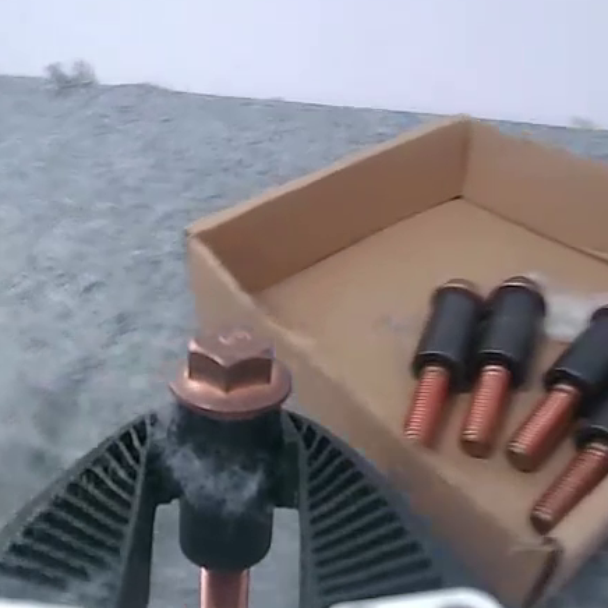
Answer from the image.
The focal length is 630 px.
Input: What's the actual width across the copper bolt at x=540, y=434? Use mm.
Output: 11 mm.
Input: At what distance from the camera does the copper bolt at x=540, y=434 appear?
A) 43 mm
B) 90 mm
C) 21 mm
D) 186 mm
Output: D
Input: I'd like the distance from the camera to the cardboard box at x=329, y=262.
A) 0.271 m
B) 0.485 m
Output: A
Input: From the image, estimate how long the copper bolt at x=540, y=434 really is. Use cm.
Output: 3.1 cm.
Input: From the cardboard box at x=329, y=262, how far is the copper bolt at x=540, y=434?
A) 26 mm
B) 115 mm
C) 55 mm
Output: B
